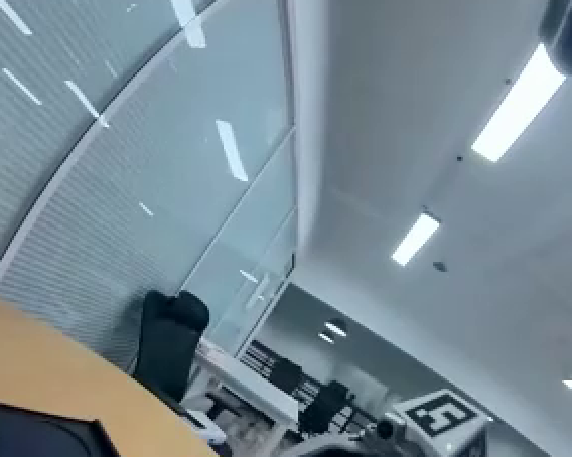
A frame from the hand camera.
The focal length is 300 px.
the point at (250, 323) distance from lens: 3.9 m
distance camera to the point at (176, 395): 1.4 m
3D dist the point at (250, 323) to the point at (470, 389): 3.9 m
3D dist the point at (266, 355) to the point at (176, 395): 3.4 m
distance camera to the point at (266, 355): 4.6 m
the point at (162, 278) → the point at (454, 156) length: 2.9 m
